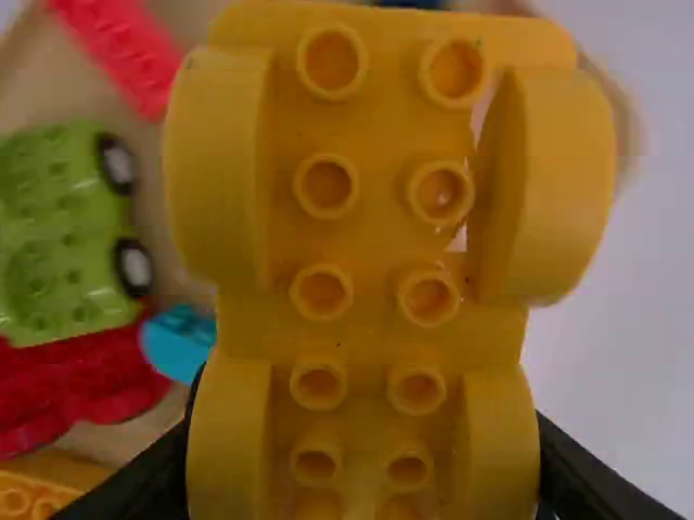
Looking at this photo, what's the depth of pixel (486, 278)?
The depth is 6.3 centimetres.
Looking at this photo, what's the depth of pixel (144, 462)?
The depth is 6.3 centimetres.
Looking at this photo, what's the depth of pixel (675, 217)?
The depth is 22.2 centimetres.
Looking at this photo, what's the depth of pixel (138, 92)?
The depth is 19.1 centimetres.
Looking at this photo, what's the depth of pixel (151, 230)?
The depth is 20.8 centimetres.
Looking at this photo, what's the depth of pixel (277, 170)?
The depth is 6.2 centimetres.
